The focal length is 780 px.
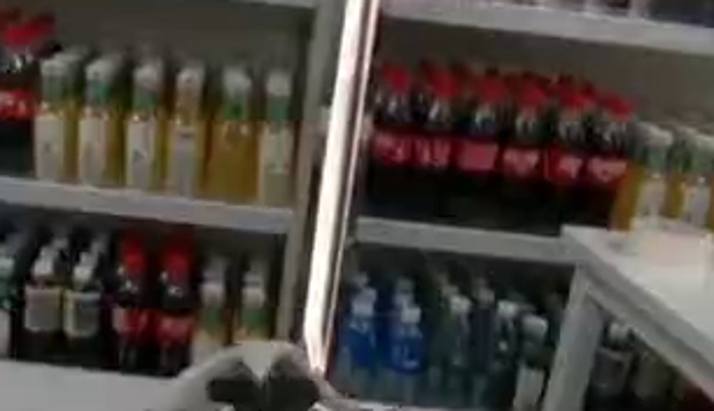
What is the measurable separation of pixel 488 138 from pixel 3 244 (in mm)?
867

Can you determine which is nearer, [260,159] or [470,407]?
[260,159]

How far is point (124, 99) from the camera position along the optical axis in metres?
1.228

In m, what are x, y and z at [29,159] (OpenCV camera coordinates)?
(-0.542, -0.076, 1.213)

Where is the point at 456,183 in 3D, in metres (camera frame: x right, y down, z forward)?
(0.156, -0.035, 1.306)

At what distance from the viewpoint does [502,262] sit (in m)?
1.517

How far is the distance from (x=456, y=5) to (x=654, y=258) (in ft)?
1.560

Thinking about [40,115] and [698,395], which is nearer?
[40,115]

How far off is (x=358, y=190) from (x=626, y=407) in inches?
25.48

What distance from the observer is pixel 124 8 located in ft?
4.815

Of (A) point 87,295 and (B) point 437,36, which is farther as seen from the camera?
(B) point 437,36

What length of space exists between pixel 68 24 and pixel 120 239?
45.6 cm

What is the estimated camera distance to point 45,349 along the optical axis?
1.249 metres

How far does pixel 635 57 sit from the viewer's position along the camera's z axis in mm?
1627

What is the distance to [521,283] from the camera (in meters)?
1.492

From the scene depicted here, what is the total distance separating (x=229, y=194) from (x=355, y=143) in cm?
25.6

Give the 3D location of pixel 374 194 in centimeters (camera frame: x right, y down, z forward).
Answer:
(2.3, -1.7, 129.7)

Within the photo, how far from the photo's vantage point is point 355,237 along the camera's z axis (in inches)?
46.73

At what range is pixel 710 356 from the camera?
31.09 inches

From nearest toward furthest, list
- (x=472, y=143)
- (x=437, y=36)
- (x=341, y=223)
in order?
(x=341, y=223) → (x=472, y=143) → (x=437, y=36)

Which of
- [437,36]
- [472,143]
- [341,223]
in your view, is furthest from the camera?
[437,36]

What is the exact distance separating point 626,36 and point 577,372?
1.759 ft

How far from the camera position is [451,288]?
1.401 metres
